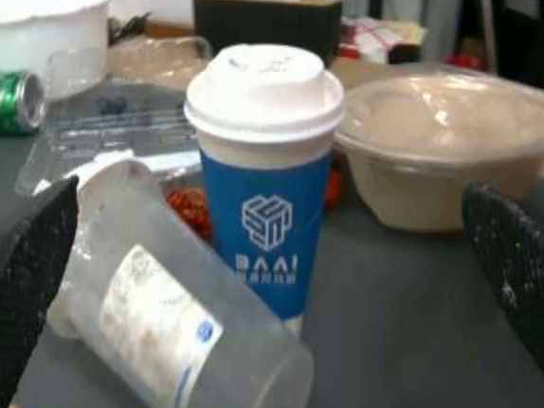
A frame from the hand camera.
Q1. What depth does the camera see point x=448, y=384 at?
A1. about 28.9 cm

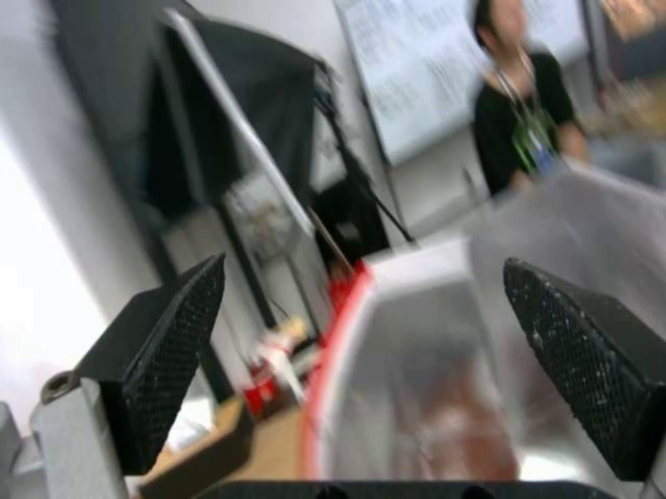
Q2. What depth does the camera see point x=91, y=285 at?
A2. about 72.6 cm

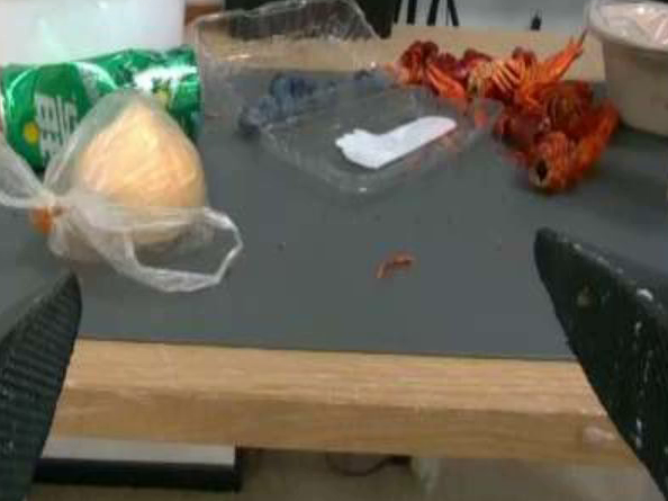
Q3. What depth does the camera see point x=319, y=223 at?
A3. about 34.9 cm

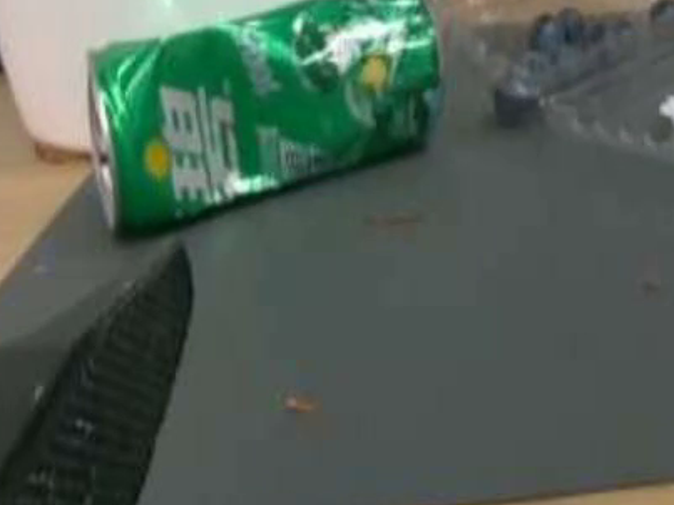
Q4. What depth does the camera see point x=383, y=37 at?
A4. about 34.7 cm

